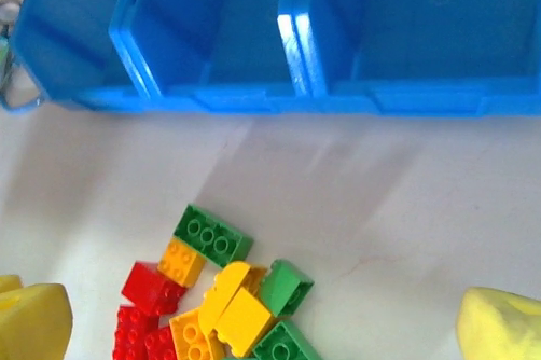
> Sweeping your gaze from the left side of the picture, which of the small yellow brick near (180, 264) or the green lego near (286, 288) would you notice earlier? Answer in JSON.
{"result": "the small yellow brick"}
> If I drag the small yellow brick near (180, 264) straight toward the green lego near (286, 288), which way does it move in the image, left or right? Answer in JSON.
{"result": "right"}
